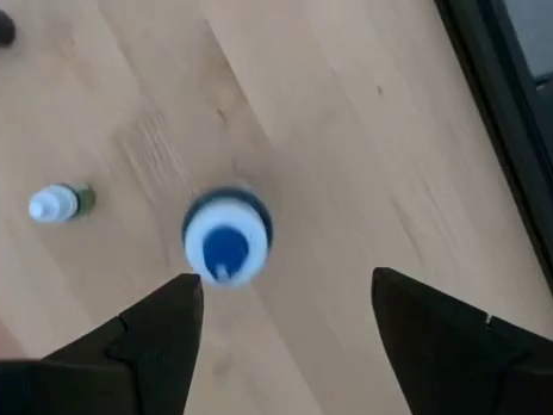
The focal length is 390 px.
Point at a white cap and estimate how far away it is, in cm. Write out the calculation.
Location: (53, 208)
Endpoints: (30, 203), (78, 203)
Size in the image = 78 − 30 = 48 px
True size ≈ 2.2 cm
Depth = focal length × true size ÷ size in the image = 390 × 2.2 ÷ 48 = 17.9 cm
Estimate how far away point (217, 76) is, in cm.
21.4
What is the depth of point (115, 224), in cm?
22.4
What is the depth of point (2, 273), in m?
0.226
